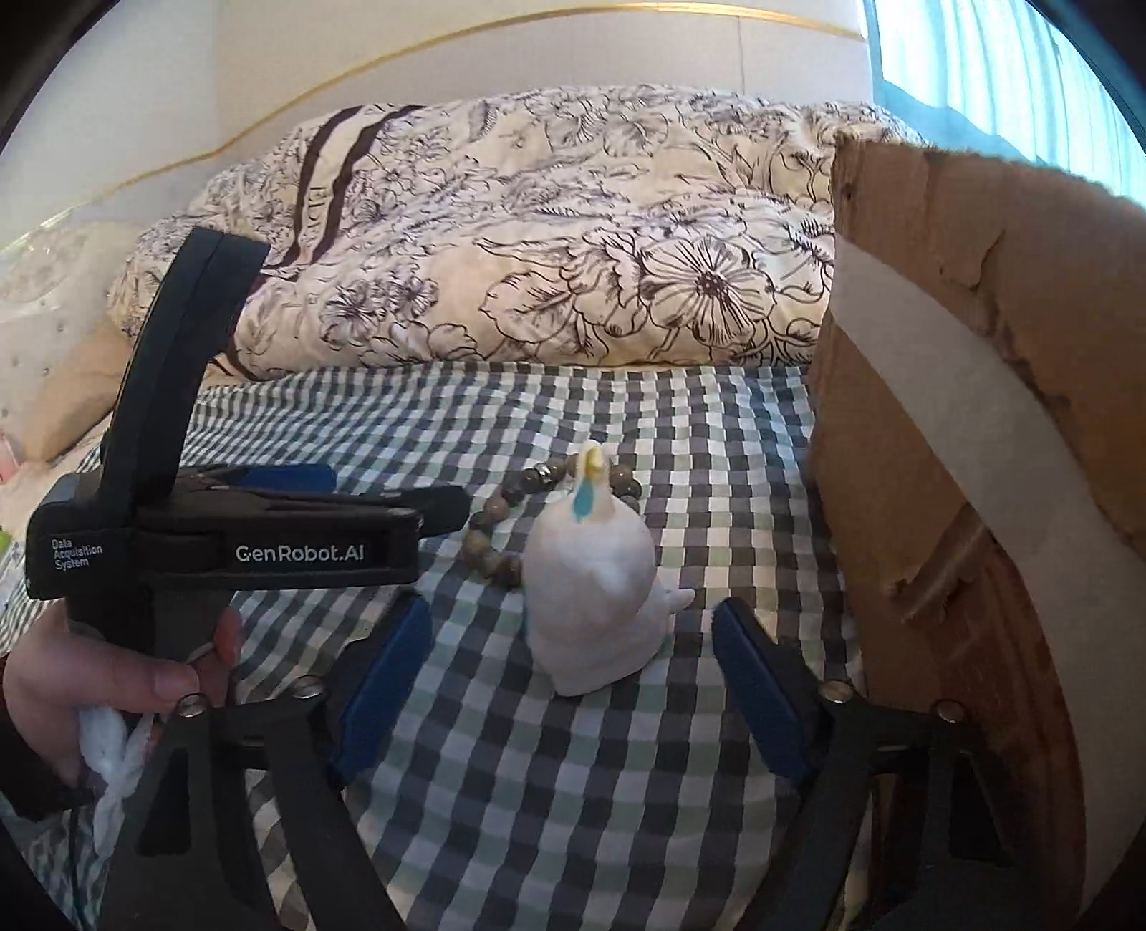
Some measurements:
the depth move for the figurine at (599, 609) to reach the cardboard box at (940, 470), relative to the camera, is closer
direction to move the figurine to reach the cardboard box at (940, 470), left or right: right
